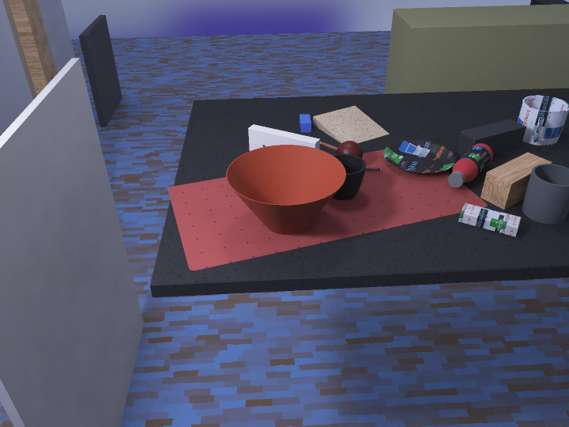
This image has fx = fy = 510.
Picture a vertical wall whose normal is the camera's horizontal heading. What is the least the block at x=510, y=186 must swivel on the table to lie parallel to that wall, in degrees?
36

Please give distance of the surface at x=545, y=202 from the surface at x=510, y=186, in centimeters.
6.4

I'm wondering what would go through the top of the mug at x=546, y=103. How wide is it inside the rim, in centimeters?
9.3

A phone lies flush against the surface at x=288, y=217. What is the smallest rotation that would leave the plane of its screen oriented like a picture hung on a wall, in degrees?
31

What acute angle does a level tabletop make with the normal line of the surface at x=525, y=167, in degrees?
90

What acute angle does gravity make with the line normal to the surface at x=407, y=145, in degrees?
29

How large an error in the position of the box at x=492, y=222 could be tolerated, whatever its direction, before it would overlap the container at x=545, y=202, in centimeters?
3.8

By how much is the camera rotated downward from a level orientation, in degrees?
35

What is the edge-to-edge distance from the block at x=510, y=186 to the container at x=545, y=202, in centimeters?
0.9

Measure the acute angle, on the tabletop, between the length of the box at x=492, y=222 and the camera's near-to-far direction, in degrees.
61

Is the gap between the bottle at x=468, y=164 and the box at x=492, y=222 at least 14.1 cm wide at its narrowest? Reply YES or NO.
NO

